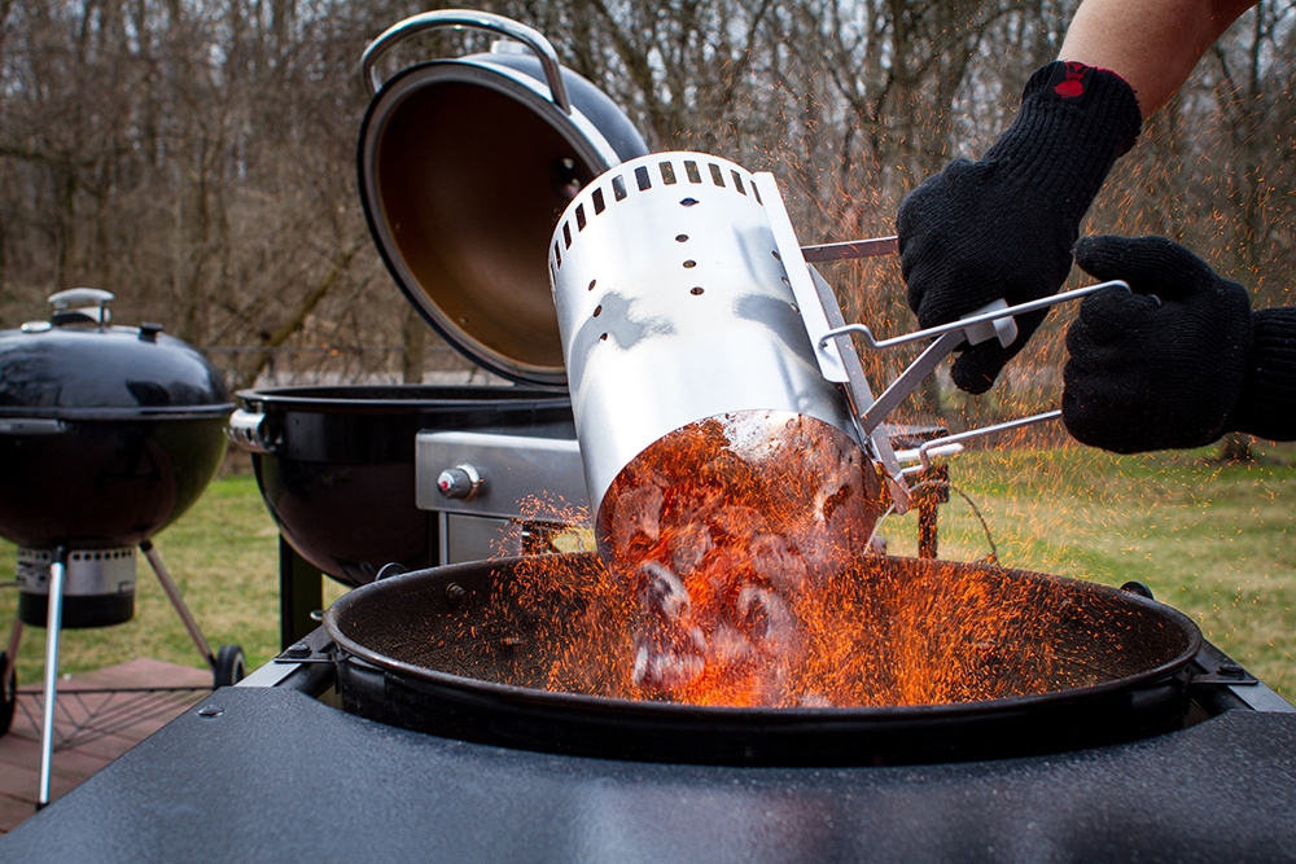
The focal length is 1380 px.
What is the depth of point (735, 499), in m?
1.254
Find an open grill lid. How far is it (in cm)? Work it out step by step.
Pixel: (484, 185)
Endpoints: (476, 12), (494, 372)
Apparent size = √((494 - 476)² + (372 - 12)²) = 360 px
Actual size ≈ 54.1 cm
Depth = focal length · actual size / apparent size = 1380 · 54.1 / 360 = 207.4 cm
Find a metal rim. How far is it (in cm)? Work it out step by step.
Pixel: (372, 193)
Endpoints: (463, 61), (473, 362)
Apparent size = √((473 - 463)² + (362 - 61)²) = 301 px
Actual size ≈ 42.4 cm
Depth = focal length · actual size / apparent size = 1380 · 42.4 / 301 = 194.4 cm
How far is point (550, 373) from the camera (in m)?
2.185
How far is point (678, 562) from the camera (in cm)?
123.7
